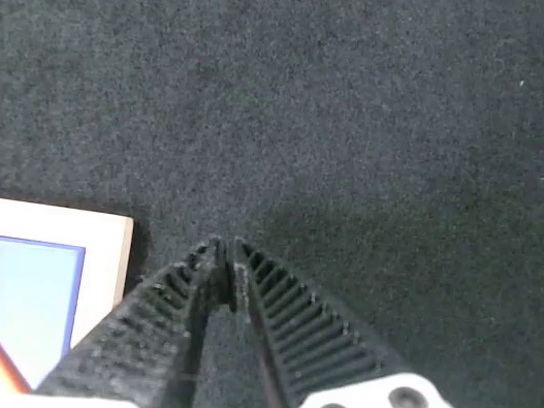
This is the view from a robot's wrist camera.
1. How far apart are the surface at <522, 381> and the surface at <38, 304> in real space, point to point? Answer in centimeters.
Approximately 14.8cm.
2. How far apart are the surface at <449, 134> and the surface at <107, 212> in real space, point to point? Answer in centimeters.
Approximately 11.1cm.
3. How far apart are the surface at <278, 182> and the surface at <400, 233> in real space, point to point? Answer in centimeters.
Approximately 4.1cm.
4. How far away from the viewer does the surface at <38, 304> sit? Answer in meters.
Close to 0.141m.
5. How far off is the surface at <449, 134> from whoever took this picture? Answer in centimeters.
It's 15.0cm away.
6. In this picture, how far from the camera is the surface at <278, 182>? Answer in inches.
Its depth is about 5.8in.
